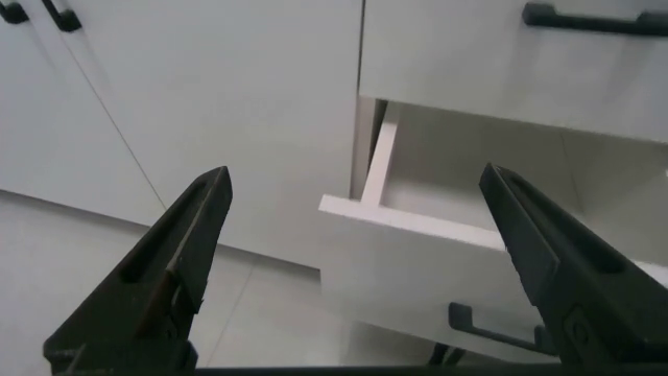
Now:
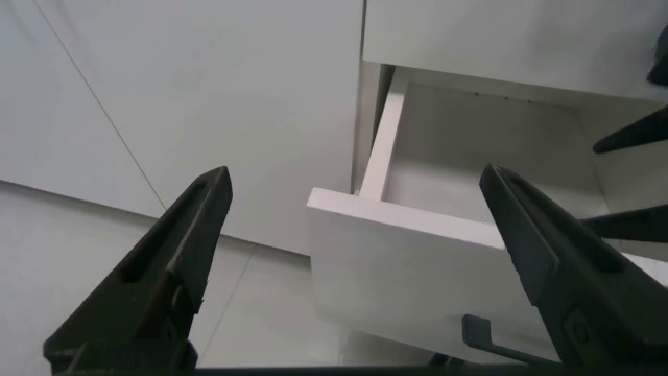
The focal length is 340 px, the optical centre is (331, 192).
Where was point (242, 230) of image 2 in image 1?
[244, 240]
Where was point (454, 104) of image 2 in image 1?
[447, 125]
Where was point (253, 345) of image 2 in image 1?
[256, 351]
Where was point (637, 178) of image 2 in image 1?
[613, 198]
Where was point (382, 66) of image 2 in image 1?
[376, 100]
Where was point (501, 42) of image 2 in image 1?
[483, 84]
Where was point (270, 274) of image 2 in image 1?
[273, 283]
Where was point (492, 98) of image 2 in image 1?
[482, 119]
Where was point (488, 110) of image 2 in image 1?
[479, 130]
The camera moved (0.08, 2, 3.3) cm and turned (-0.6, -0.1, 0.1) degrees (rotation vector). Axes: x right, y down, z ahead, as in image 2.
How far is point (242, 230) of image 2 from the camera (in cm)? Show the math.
In image 1: (244, 240)
Lens distortion: small
Without the rotation = (244, 240) rotated by (0.6, 0.1, -0.1) degrees = (245, 237)
Shift in y = 237 − 230 = 7 px, too small to triangulate
Estimated depth ≈ 59.4 cm
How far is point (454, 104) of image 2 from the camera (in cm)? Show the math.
In image 1: (447, 125)
Lens distortion: small
Without the rotation = (447, 125) rotated by (0.6, 0.1, -0.1) degrees = (448, 121)
Shift in y = 121 − 104 = 17 px
Pixels from centre = 121 − 192 = -71 px
Depth = (focal length × move down − pixels from centre × move ahead) ÷ shift = (340 × 2 − (-71) × 3.3) ÷ 17 = (680 − (-234.3)) ÷ 17 = 914.3 ÷ 17 = 53.8 cm
